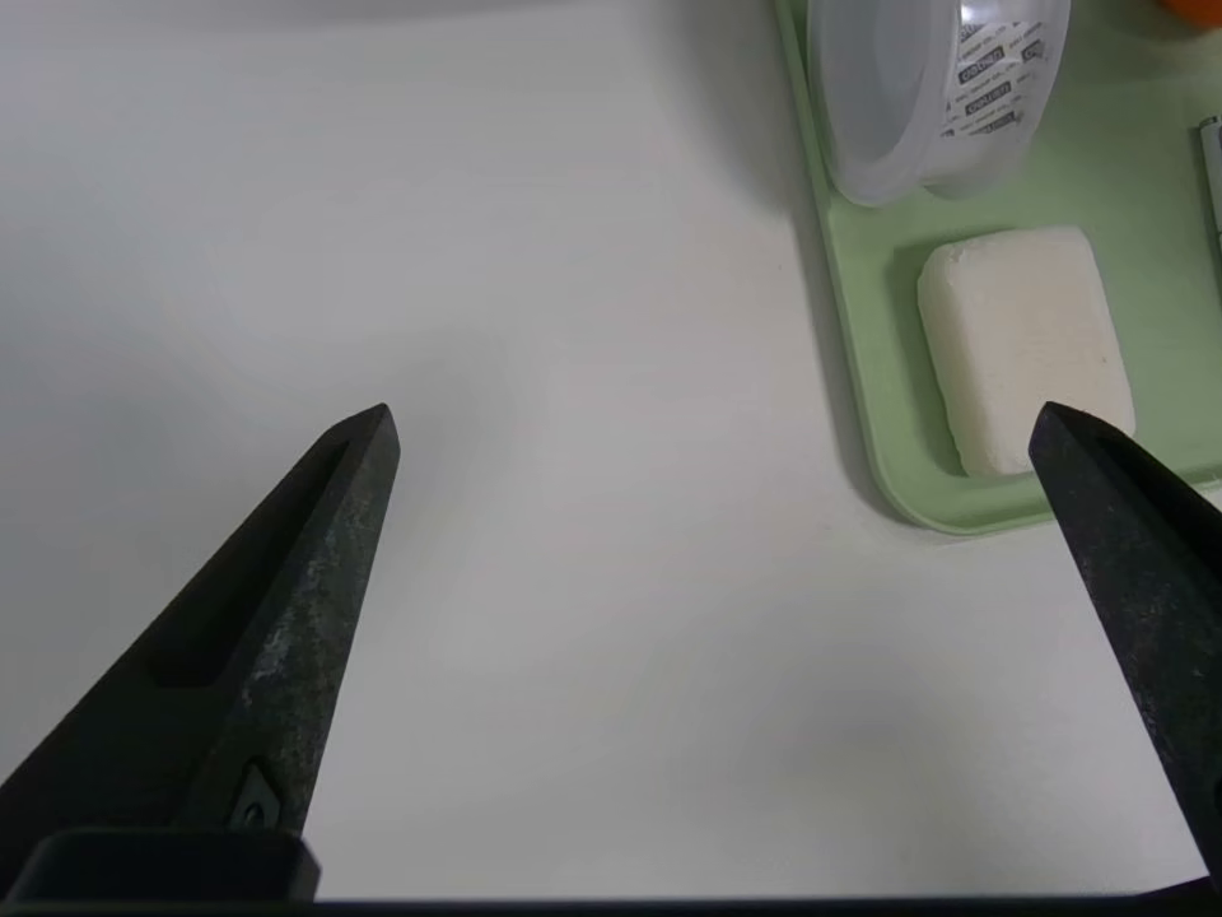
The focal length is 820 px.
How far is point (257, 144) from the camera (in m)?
0.293
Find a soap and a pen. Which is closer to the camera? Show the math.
Soap: pixel (1008, 294), depth ≈ 28.7 cm
Pen: pixel (1217, 142), depth ≈ 32.7 cm
Comparison: 28.7 < 32.7
Closer to the camera: soap
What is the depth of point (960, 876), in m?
0.295
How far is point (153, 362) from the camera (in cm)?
28.1
